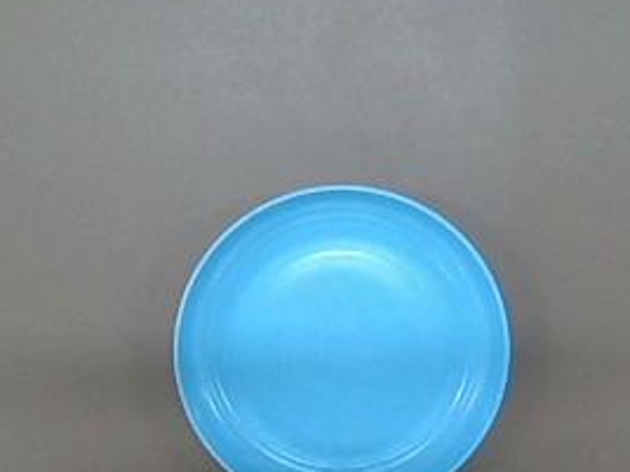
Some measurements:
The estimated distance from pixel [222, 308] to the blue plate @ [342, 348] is 3.0 inches.
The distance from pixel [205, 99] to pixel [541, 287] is 9.1 inches.
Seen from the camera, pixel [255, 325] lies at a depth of 21.7 inches.
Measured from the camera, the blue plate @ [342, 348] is 21.7 inches away.
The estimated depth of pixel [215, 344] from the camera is 21.4 inches.
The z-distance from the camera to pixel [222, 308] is 21.4 inches.
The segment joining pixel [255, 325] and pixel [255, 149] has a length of 4.1 inches.
